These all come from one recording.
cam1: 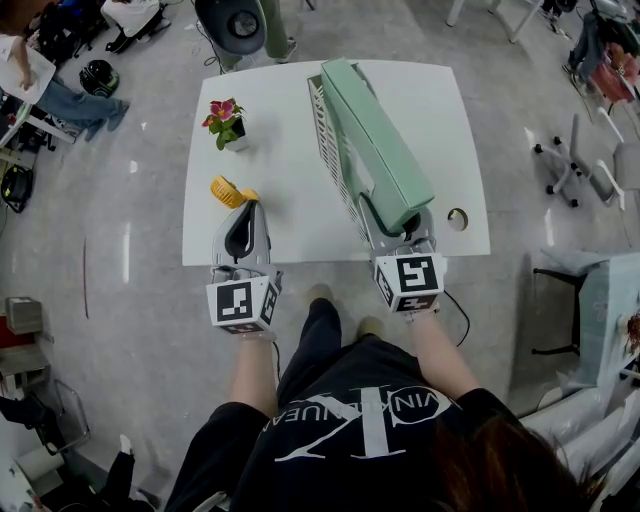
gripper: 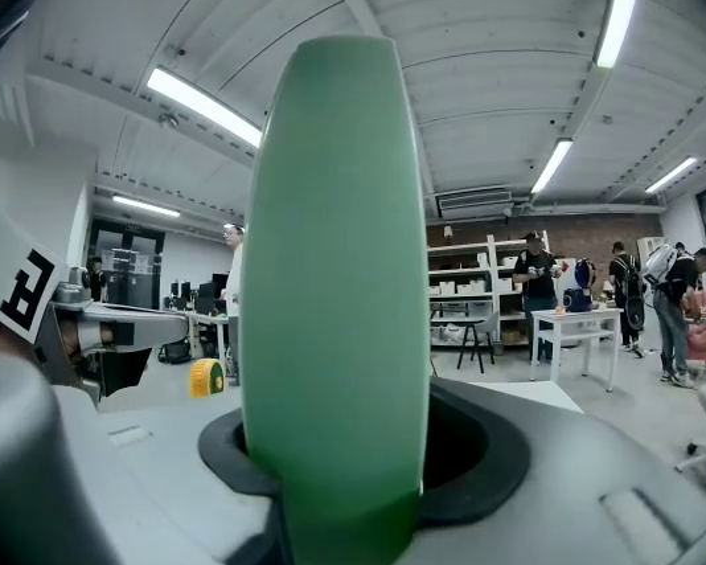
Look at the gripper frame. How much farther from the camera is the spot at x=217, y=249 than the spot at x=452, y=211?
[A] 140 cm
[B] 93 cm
[A]
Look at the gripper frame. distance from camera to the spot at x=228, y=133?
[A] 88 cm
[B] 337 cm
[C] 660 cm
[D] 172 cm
[D]
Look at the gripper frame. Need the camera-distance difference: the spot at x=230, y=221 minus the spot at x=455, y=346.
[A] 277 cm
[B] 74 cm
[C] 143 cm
[B]
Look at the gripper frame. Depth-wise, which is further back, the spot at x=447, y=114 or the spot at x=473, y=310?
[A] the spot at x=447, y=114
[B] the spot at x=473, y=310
[B]
